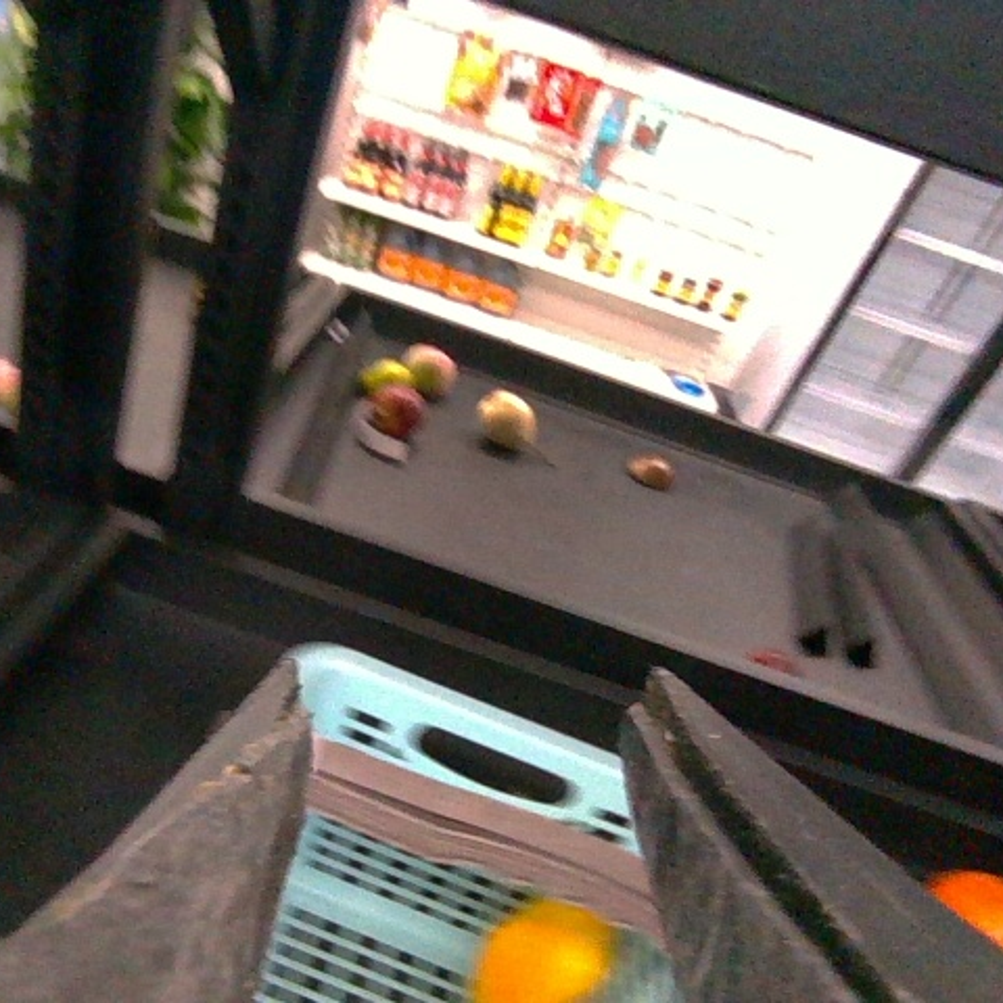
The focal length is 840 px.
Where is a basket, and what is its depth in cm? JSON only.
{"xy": [377, 924], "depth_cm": 58.2}
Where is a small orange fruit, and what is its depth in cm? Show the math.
Location: (554, 951)
Endpoints: (481, 951), (613, 951)
Span in pixels = 613 - 481 = 132 px
Physical span: about 8.7 cm
Depth = focal length * physical span / span in pixels = 840 * 8.7 / 132 = 55.4 cm
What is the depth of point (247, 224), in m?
0.662
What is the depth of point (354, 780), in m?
0.318
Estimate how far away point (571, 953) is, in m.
0.512
